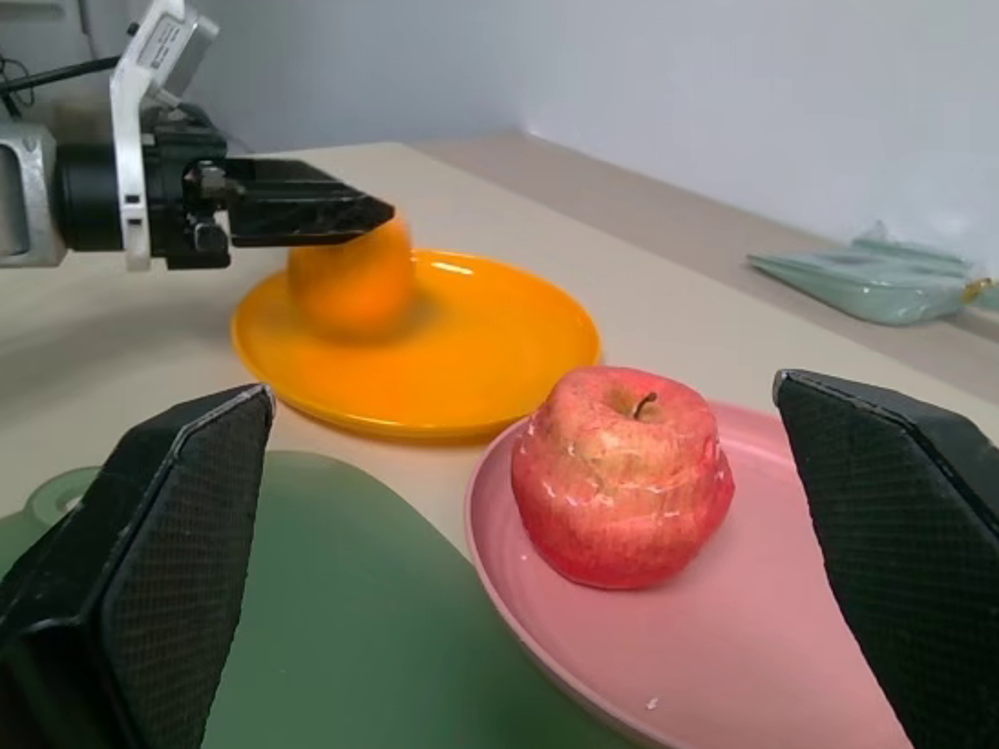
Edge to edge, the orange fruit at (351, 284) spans 3 inches.
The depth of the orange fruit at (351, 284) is 15 inches.
